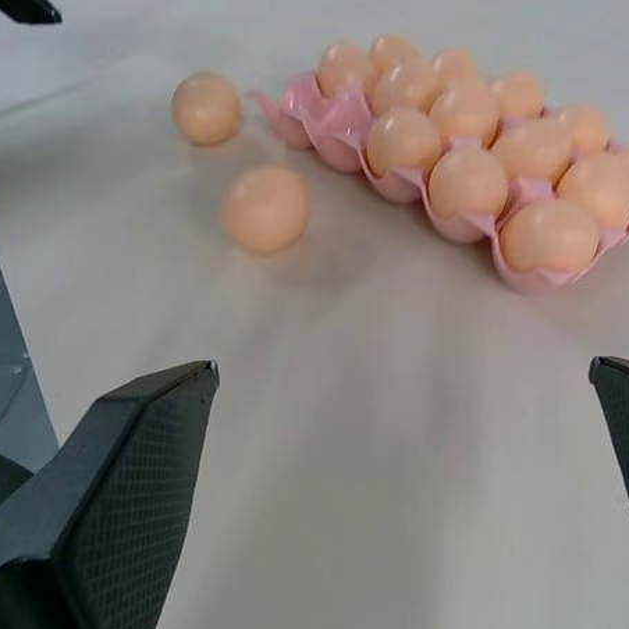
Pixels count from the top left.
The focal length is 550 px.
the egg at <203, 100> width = 4.0 centimetres
